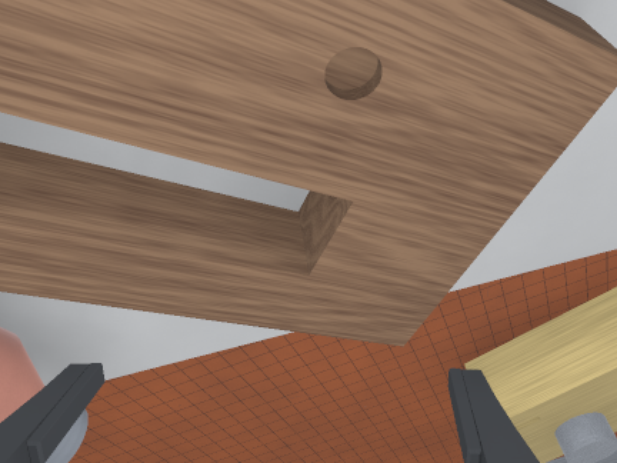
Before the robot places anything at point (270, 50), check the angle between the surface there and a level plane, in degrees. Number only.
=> 0
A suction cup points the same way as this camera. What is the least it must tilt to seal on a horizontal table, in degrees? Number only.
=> 45
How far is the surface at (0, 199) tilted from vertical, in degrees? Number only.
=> 0
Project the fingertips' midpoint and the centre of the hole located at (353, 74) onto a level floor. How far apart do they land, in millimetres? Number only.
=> 38
